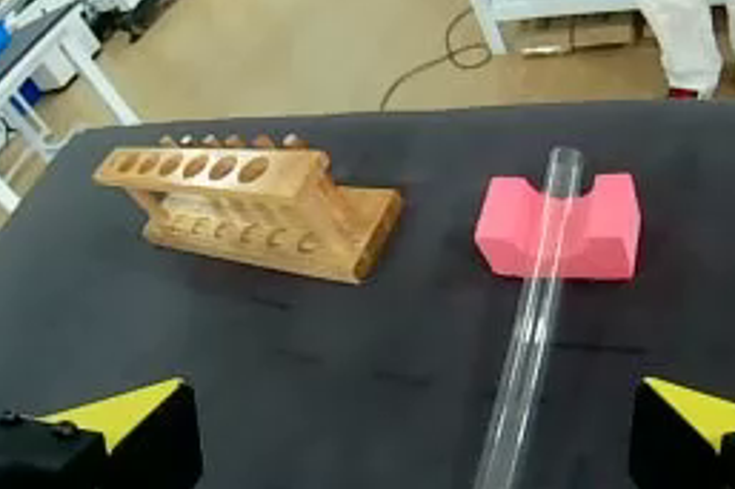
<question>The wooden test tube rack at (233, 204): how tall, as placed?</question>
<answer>8.6cm</answer>
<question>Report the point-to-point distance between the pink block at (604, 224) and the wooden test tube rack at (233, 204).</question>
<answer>25.8cm</answer>
